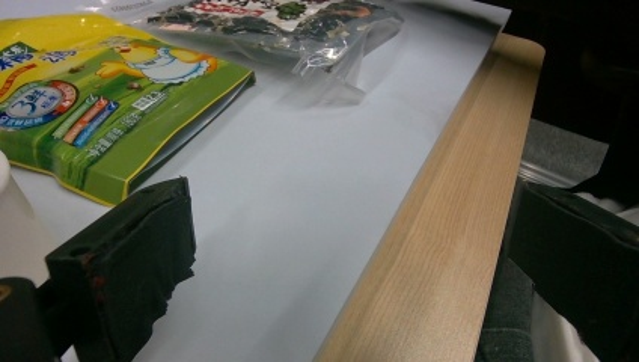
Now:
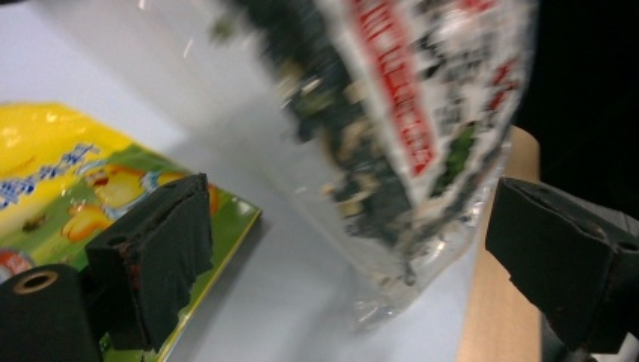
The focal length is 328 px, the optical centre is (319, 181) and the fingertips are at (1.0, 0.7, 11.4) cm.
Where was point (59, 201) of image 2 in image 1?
[94, 58]
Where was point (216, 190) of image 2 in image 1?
[214, 59]
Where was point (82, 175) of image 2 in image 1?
[111, 47]
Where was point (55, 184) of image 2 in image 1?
[91, 51]
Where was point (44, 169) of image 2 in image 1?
[84, 46]
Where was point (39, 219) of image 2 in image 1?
[80, 67]
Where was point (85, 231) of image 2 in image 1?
[112, 73]
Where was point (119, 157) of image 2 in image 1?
[139, 40]
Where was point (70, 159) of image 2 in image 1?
[102, 41]
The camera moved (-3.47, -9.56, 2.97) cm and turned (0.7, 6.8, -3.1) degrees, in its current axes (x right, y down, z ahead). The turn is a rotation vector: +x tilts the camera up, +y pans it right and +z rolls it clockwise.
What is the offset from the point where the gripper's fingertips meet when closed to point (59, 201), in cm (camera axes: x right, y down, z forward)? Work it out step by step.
Same point in image 1: (94, 58)
Lens distortion: small
With the camera's turn undone = (94, 58) rotated by (-0.7, -6.8, 3.1) degrees = (41, 37)
Shift in y = 37 − 201 = -164 px
Pixels from centre = 37 − 181 = -144 px
Depth = (focal length × move down − pixels from centre × move ahead) ÷ shift = (328 × (-9.56) − (-144) × 2.97) ÷ (-164) = (-3135.68 − (-427.68)) ÷ (-164) = -2708 ÷ (-164) = 16.5 cm
Right of the camera = (x − centre x) × depth ÷ focal length = (59 − 319) × 16.5 ÷ 328 = -13.1 cm
Down from the camera = (y − centre y) × depth ÷ focal length = (201 − 181) × 16.5 ÷ 328 = 1.0 cm
From the fingertips = (right, down, depth) − fingertips = (-13.1, 1.0, 16.5) − (1.0, 0.7, 11.4) = (-14.1, 0.3, 5.1) cm
If I closed now, would that point be between the fingertips? no
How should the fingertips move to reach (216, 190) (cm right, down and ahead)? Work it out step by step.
Same point in image 1: (214, 59)
Lens distortion: small
With the camera's turn undone = (214, 59) rotated by (-0.7, -6.8, 3.1) degrees = (177, 51)
Shift in y = 51 − 190 = -139 px
Pixels from centre = 51 − 181 = -130 px
Depth = (focal length × move down − pixels from centre × move ahead) ÷ shift = (328 × (-9.56) − (-130) × 2.97) ÷ (-139) = (-3135.68 − (-386.1)) ÷ (-139) = -2749.58 ÷ (-139) = 19.8 cm
Right of the camera = (x − centre x) × depth ÷ focal length = (216 − 319) × 19.8 ÷ 328 = -6.2 cm
Down from the camera = (y − centre y) × depth ÷ focal length = (190 − 181) × 19.8 ÷ 328 = 0.5 cm
From the fingertips = (right, down, depth) − fingertips = (-6.2, 0.5, 19.8) − (1.0, 0.7, 11.4) = (-7.2, -0.2, 8.4) cm
If I closed now, would that point be between the fingertips? no
